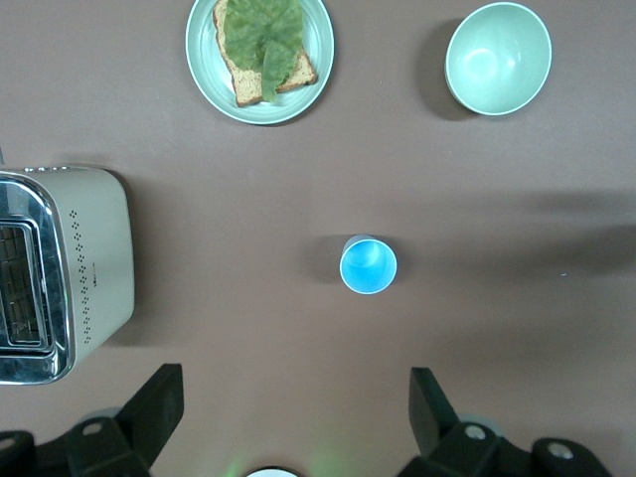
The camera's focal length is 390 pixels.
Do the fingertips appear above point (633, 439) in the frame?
Yes.
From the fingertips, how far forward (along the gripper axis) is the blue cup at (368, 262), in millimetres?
424 millimetres.
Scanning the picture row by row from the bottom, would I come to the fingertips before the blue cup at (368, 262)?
Yes.
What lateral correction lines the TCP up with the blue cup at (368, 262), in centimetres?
Right by 8.1 centimetres.
